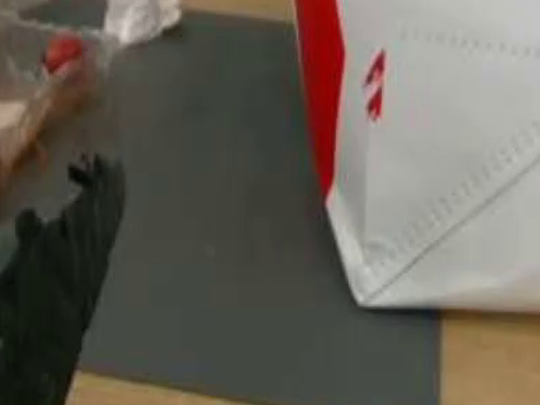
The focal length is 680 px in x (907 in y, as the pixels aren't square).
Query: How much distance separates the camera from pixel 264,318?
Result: 12.1 in.
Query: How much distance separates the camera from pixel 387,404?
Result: 10.5 in.
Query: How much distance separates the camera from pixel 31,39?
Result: 19.0 in.
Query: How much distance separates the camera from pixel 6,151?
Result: 14.4 in.
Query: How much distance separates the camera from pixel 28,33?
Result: 19.0 in.
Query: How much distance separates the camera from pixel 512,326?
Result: 11.9 in.
